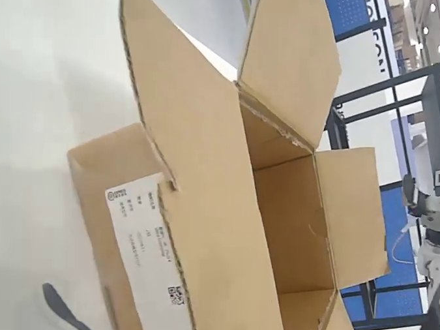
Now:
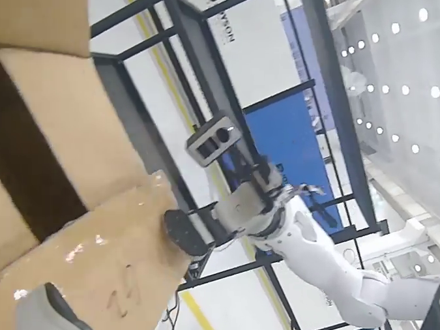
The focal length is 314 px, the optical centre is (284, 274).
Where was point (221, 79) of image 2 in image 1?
hidden
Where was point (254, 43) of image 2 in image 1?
[365, 144]
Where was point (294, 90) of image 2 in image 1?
[394, 185]
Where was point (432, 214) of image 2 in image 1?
out of view
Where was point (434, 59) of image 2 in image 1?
out of view
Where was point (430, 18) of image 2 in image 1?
out of view
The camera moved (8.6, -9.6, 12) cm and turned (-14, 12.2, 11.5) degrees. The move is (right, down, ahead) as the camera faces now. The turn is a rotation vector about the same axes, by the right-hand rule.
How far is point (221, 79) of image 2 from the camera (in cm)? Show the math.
Same point in image 1: hidden, so can't triangulate
Estimated depth: about 104.6 cm
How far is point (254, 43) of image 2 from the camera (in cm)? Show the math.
Same point in image 1: (365, 144)
Lens distortion: too large to triangulate
Estimated depth: about 238.1 cm
